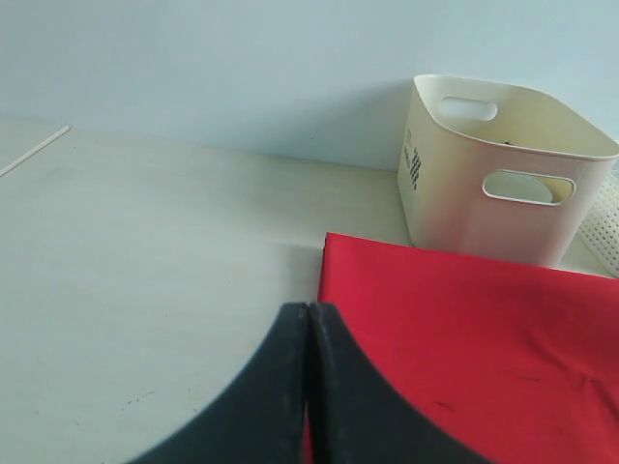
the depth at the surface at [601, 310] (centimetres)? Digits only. 43.6
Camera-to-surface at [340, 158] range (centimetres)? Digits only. 67.9
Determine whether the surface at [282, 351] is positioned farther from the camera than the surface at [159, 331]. no
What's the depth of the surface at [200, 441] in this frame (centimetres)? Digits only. 6.2
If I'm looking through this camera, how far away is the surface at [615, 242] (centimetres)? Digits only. 49.5
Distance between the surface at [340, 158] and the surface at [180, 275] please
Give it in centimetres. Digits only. 32.5
